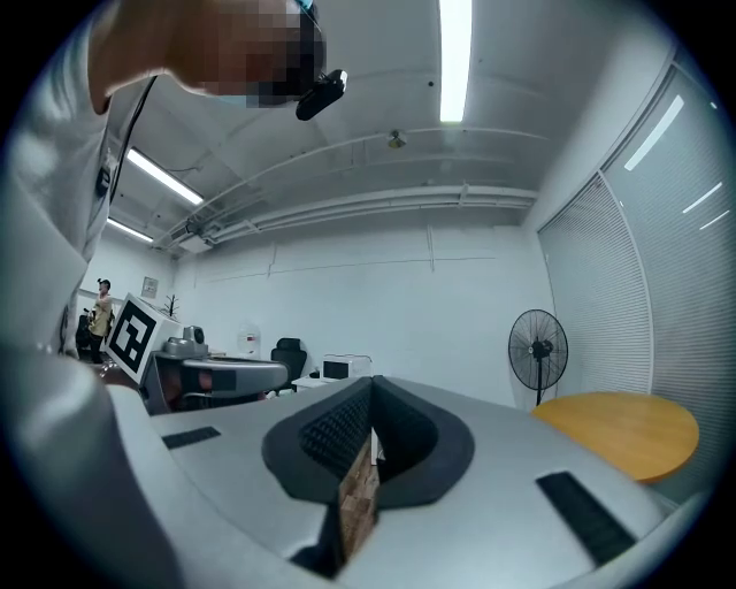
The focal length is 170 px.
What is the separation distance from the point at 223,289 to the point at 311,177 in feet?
9.008

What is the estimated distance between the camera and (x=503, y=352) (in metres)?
1.777

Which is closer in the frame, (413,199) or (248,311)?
(413,199)

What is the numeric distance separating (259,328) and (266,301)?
44.8 centimetres

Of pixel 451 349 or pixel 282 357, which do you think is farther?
pixel 282 357

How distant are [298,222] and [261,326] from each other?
5.677 feet

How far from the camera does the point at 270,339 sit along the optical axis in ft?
7.993

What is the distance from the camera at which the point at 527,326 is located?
4.738 ft

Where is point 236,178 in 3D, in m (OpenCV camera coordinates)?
(-2.373, -1.996, 2.280)

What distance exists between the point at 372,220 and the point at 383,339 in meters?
1.737

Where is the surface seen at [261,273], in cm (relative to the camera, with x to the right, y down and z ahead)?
(-192.3, -33.9, 274.9)

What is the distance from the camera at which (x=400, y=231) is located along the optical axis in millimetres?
2391

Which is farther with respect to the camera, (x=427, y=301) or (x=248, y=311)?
(x=248, y=311)

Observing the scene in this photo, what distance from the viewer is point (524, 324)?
1460mm

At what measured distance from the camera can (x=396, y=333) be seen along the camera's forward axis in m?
2.097

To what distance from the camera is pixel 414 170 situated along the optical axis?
7.650ft

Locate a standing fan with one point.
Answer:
(539,346)

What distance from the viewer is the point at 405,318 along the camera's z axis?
211.4cm
